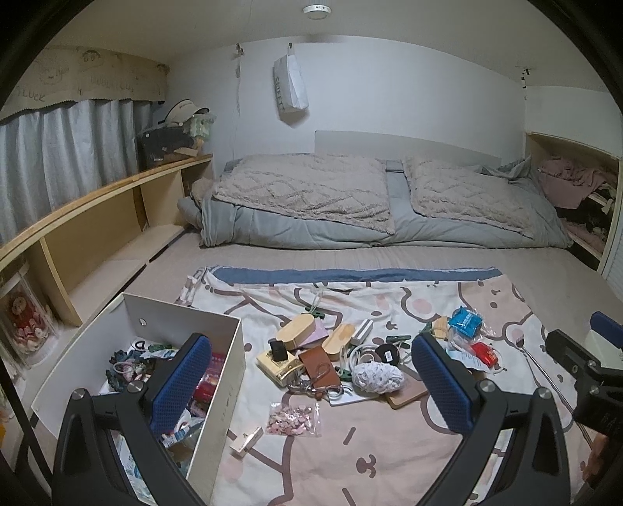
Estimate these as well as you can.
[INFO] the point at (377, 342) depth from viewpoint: 446 mm
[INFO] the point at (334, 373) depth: 376 mm
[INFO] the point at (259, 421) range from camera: 306 mm
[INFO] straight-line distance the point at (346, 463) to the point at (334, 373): 161 mm
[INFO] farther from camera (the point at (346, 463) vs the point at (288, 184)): The point at (288, 184)
